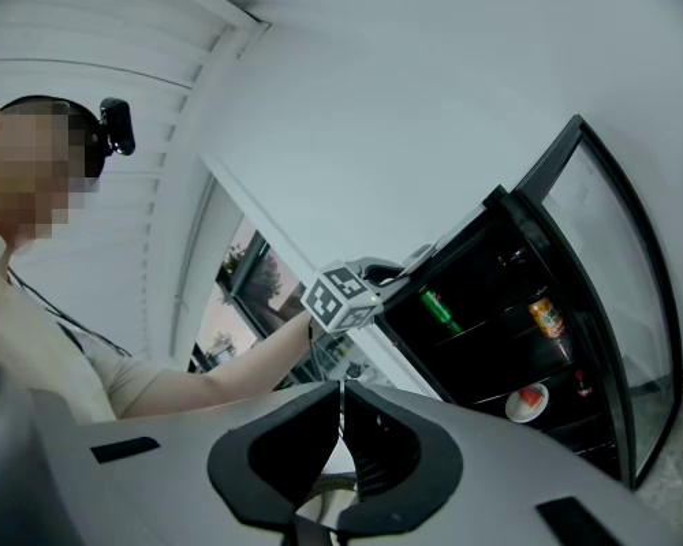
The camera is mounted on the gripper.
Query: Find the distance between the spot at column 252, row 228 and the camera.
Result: 142.5 centimeters
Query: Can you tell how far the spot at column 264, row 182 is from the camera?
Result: 97.3 centimeters
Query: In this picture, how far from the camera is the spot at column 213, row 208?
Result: 149.0 centimeters
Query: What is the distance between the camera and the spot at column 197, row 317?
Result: 202.5 centimeters
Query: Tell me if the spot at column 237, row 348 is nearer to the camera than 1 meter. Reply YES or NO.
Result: NO
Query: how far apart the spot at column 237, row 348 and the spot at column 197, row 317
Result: 63.0 centimeters
